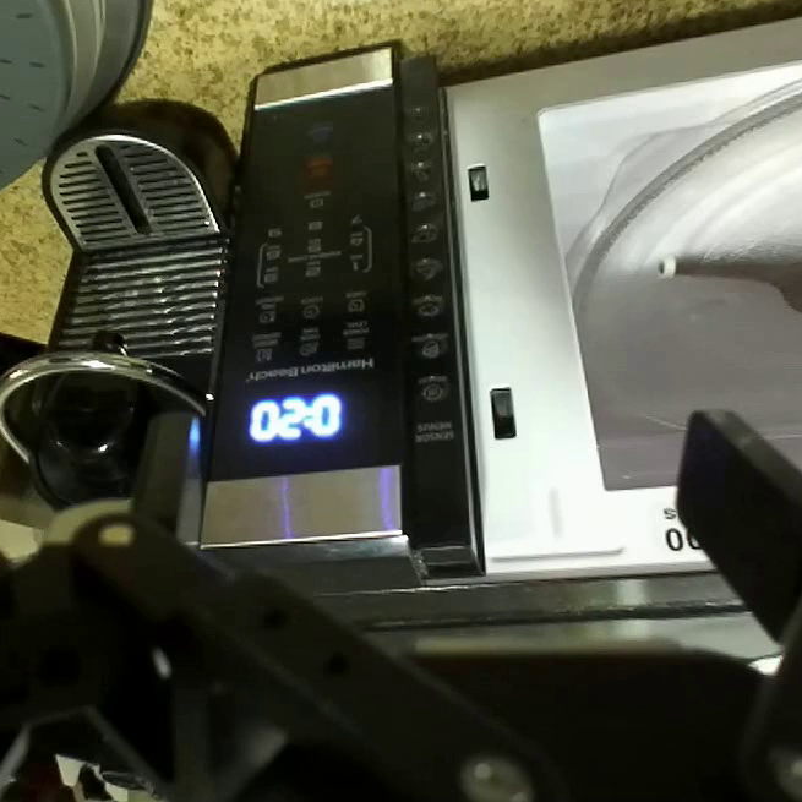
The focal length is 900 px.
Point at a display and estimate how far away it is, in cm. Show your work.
Location: (293, 418)
Edge pixels: (250, 422), (342, 415)
Apparent span = √((342 - 250)² + (422 - 415)²) = 92 px
True span ≈ 3.5 cm
Depth = focal length × true span / apparent span = 900 × 3.5 / 92 = 34.2 cm
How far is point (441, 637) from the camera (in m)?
0.338
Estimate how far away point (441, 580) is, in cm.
31.3
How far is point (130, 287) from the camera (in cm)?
51.8
